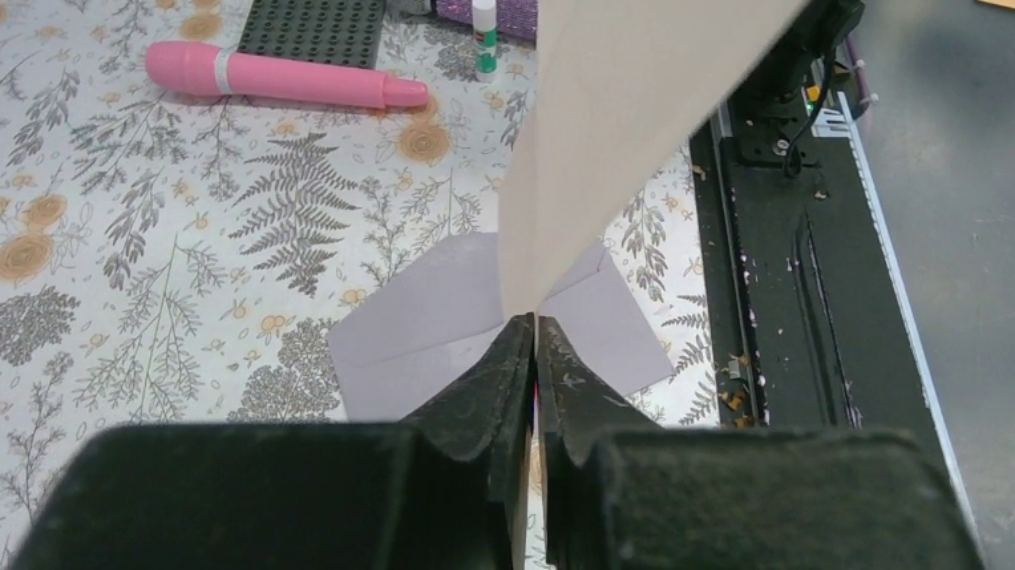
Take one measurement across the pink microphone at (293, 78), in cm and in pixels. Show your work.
Physical size ~ 23.5 cm
Opposite edges: (146, 64), (428, 92)
Size in pixels = sqrt((428 - 146)**2 + (92 - 64)**2) = 283 px
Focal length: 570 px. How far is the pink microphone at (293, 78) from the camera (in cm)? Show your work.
Depth = focal length * physical size / size in pixels = 570 * 23.5 / 283 = 47.3 cm
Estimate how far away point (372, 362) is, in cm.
40.1
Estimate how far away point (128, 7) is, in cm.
55.7
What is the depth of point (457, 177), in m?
0.48
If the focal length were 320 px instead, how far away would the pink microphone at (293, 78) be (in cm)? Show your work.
Depth = focal length * physical size / size in pixels = 320 * 23.5 / 283 = 26.6 cm
